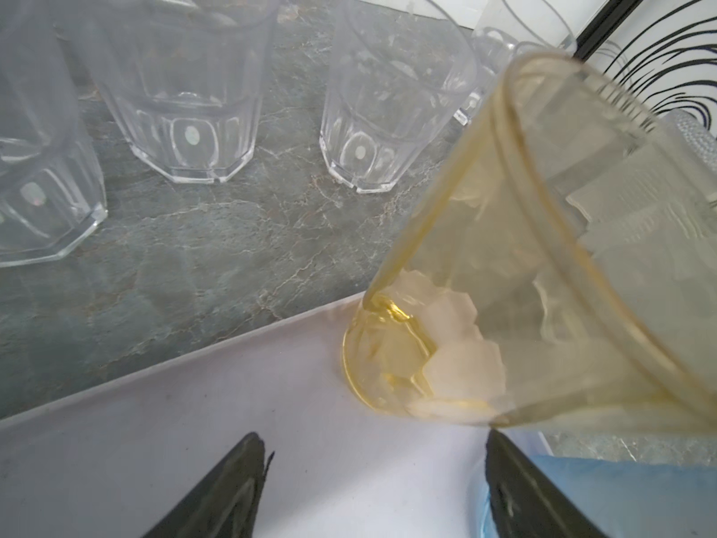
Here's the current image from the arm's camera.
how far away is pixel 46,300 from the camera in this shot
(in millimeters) 140mm
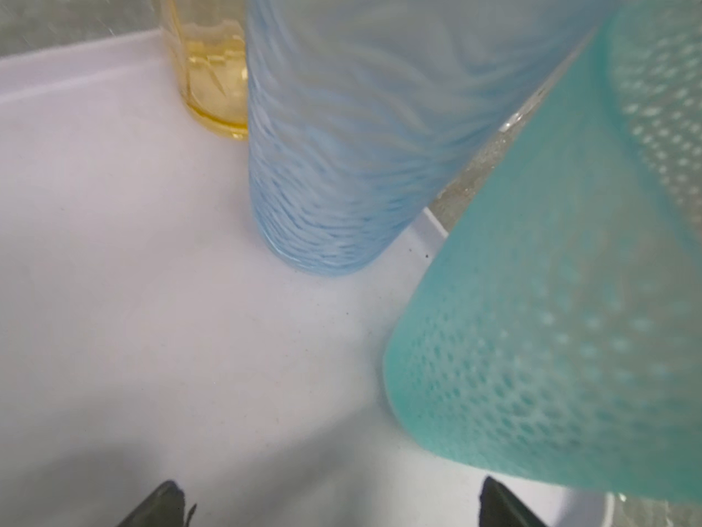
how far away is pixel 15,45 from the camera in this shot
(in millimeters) 174mm
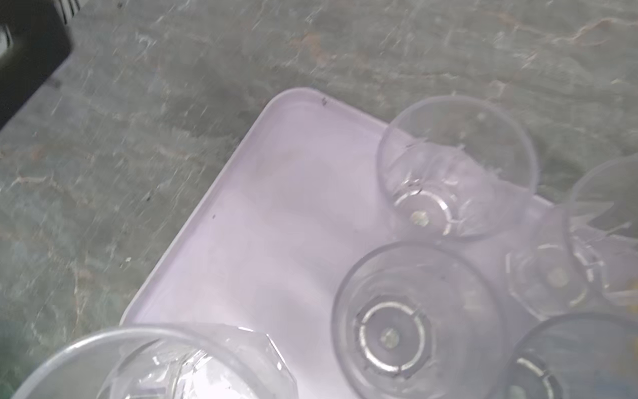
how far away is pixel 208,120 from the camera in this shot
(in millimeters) 332mm
